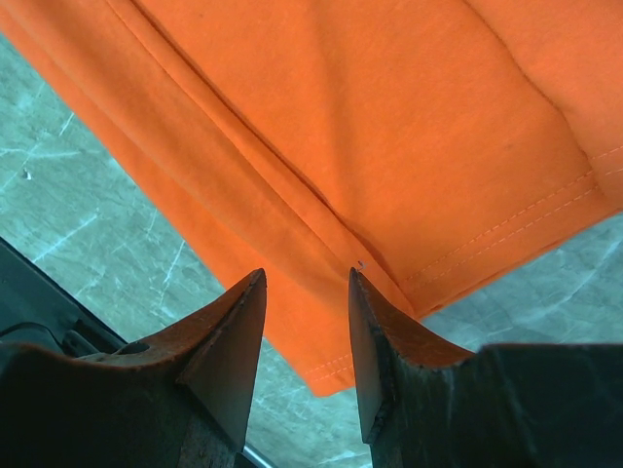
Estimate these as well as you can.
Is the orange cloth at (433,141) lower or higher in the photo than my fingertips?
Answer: higher
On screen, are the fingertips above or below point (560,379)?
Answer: above
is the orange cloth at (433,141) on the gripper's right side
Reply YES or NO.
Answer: YES
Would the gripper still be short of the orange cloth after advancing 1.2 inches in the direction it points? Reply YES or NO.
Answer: YES
